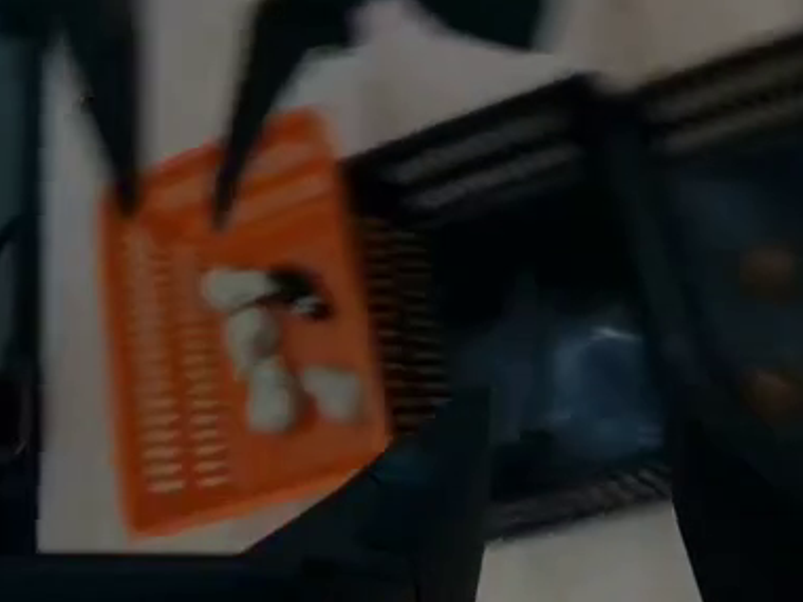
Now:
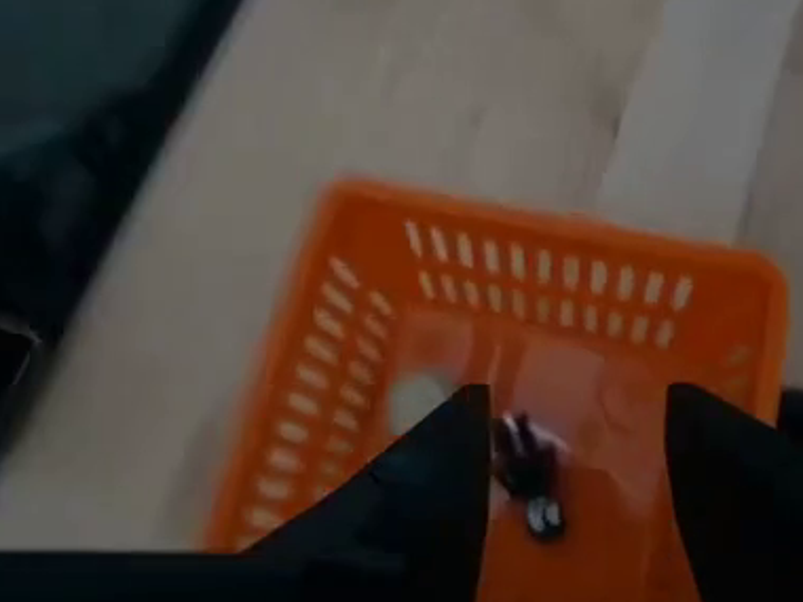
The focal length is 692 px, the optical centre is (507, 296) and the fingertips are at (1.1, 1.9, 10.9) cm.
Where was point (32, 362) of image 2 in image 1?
[30, 399]
